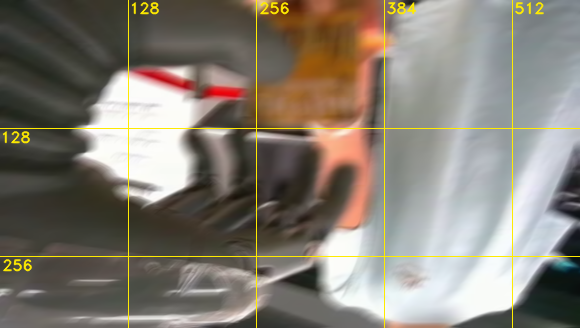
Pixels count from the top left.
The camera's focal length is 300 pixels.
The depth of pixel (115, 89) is 3.23 meters.
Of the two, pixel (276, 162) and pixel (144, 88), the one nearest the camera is pixel (144, 88).
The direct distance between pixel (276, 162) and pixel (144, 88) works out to 1.83 meters.
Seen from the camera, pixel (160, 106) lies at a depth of 3.14 meters.
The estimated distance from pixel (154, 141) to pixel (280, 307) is 2.38 meters.
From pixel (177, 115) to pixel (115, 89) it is 0.81 meters.
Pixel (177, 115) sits 3.10 meters from the camera.
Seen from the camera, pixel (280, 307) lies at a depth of 3.50 meters.
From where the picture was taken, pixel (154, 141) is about 3.13 meters away.
